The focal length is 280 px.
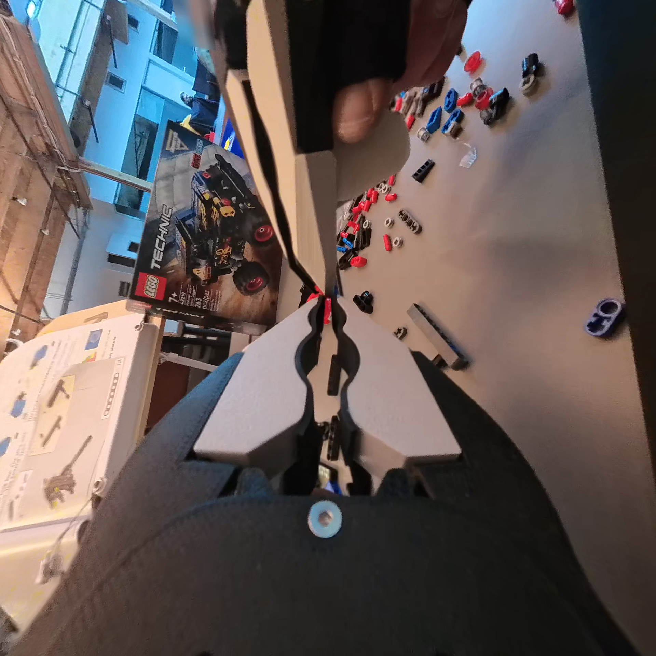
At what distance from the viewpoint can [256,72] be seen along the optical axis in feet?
0.309

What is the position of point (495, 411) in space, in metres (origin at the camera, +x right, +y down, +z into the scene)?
(0.085, 0.043, 0.140)

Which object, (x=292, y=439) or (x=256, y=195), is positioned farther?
(x=256, y=195)

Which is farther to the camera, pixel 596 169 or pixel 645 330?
pixel 596 169

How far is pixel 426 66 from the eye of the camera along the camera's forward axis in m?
0.121

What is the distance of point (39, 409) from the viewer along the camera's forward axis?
0.365 meters

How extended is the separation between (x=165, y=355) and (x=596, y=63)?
47.9 cm

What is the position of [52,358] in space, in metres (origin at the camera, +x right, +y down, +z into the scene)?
(-0.405, 0.045, 0.404)

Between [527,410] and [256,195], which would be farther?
[256,195]

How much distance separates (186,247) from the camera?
36.8 centimetres

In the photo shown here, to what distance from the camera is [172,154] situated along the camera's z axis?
375 millimetres

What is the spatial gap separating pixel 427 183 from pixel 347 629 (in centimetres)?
23.6

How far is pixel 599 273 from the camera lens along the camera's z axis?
11.5 centimetres

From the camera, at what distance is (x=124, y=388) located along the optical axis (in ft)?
1.094

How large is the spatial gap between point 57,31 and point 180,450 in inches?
292.69

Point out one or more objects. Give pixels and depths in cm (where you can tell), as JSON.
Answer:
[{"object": "grey table", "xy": [515, 390], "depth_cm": 13.5}, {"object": "small red pin", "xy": [325, 308]}]

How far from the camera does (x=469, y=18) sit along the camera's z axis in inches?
7.77

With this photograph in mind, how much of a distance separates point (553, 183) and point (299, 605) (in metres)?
0.186
